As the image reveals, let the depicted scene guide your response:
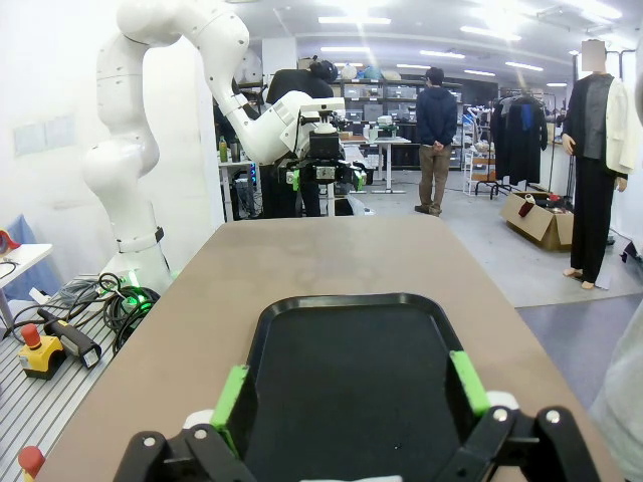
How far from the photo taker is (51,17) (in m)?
1.426

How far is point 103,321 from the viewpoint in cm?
70.7

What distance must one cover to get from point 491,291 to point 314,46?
5.748 meters

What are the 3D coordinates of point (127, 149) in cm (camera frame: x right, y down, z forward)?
(-40.2, -22.1, 69.3)

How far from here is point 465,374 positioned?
4.95 inches

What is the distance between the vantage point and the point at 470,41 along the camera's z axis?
4.793 m

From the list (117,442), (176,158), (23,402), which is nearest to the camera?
(117,442)

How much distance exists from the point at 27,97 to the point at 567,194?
5.265m

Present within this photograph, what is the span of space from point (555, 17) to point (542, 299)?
11.947ft

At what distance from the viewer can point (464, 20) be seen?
3.957 meters

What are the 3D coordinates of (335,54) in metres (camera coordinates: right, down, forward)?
(0.315, -3.151, 5.261)

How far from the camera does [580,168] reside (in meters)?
1.839

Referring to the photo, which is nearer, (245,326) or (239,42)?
(245,326)

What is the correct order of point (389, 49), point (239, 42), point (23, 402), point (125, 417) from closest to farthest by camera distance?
point (125, 417)
point (23, 402)
point (239, 42)
point (389, 49)

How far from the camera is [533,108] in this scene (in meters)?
3.197

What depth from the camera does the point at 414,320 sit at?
1.568ft

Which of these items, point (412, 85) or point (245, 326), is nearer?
point (245, 326)

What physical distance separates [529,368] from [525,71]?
22.410ft

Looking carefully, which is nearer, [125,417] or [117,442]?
[117,442]

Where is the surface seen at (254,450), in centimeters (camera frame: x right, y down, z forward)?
(-5.6, 18.2, 30.2)

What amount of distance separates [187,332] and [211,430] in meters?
0.415

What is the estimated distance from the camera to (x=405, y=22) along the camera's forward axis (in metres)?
4.395

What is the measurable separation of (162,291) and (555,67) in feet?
23.307
